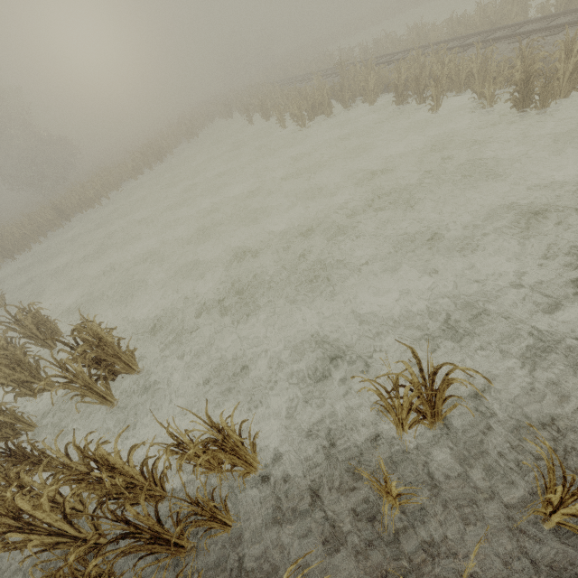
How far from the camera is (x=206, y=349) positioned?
6.84m

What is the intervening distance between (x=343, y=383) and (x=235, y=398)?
2.10 m

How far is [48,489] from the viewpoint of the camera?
12.2 feet

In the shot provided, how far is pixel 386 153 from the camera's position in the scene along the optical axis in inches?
438

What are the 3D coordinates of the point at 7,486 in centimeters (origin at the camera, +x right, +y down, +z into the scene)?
(-541, 380, 556)

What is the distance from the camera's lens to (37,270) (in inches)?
661

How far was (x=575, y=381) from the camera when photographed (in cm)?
374

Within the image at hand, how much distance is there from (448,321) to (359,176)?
721 cm

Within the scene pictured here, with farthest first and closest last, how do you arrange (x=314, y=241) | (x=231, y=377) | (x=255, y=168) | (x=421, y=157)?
(x=255, y=168)
(x=421, y=157)
(x=314, y=241)
(x=231, y=377)

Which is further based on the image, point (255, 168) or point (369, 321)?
point (255, 168)

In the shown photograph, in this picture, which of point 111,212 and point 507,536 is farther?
point 111,212

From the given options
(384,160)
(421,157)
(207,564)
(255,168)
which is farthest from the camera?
(255,168)

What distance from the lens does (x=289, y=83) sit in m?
26.6

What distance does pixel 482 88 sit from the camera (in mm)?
10367

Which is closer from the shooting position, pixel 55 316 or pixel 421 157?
pixel 421 157

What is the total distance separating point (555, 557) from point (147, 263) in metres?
12.9

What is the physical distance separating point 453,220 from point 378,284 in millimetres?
2592

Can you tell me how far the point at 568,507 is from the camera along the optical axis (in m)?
2.75

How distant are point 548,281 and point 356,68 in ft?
56.2

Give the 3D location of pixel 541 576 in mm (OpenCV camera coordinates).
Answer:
(2383, 2716, 2729)
